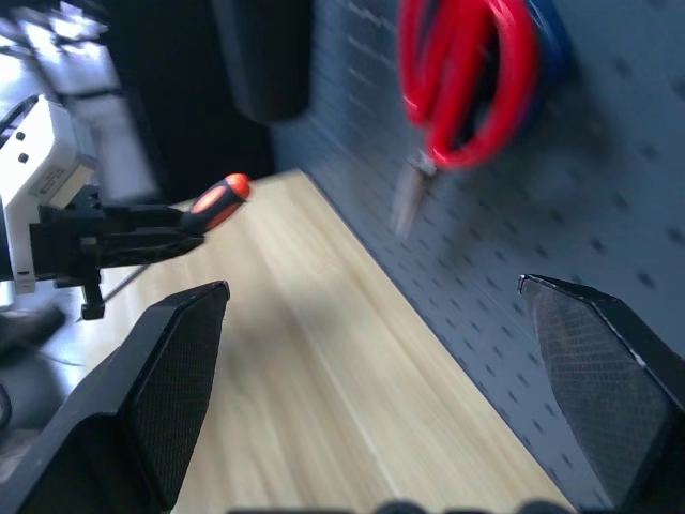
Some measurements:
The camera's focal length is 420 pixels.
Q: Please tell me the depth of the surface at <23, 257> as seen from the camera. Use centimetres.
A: 22.8cm
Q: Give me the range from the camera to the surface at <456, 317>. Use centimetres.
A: 33.1cm
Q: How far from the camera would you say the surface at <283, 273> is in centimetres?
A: 43.1cm
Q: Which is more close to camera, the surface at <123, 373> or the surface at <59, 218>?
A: The surface at <123, 373>
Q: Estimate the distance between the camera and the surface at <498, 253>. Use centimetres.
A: 25.7cm
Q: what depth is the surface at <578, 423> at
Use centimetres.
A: 8.2cm
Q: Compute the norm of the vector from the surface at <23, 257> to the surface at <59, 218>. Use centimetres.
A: 2.8cm
